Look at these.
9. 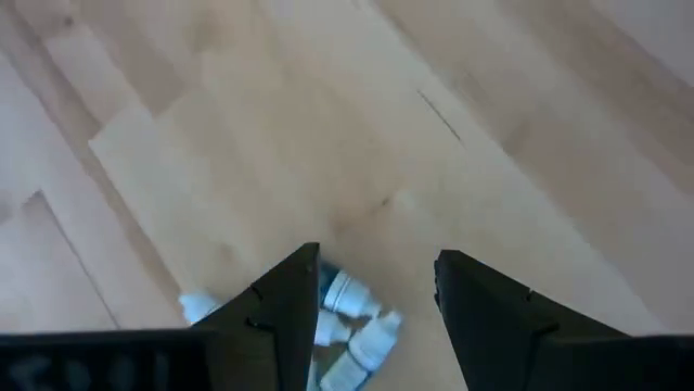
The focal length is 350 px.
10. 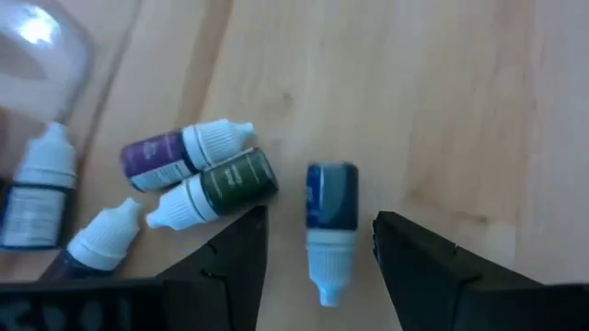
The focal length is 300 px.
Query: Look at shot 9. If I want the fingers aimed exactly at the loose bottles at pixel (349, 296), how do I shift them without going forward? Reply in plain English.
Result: Move 0.011 meters left and 0.047 meters down.
